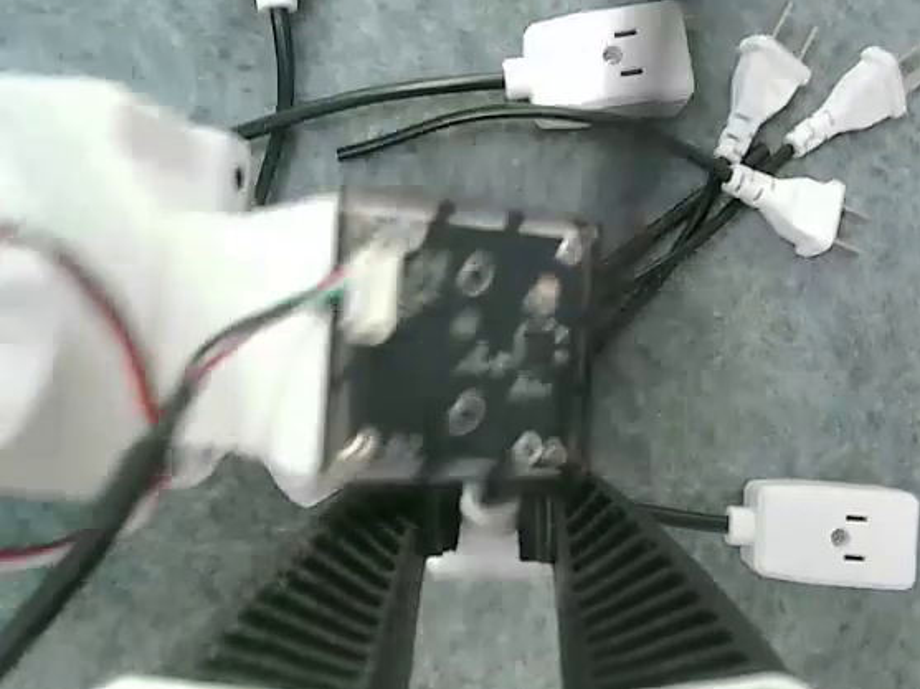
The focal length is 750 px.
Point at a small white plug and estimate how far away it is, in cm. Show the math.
Location: (805, 532)
Opposite edges: (730, 526), (917, 540)
Size in pixels = sqrt((917 - 730)**2 + (540 - 526)**2) = 188 px
Physical size ~ 5.7 cm
Depth = focal length * physical size / size in pixels = 750 * 5.7 / 188 = 22.7 cm
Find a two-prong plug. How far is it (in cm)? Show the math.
Location: (768, 78)
Opposite edges: (737, 65), (785, 106)
Size in pixels = sqrt((785 - 737)**2 + (106 - 65)**2) = 63 px
Physical size ~ 2.1 cm
Depth = focal length * physical size / size in pixels = 750 * 2.1 / 63 = 25.0 cm
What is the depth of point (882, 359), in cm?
25.9
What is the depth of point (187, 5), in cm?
23.8
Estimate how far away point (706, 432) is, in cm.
24.8
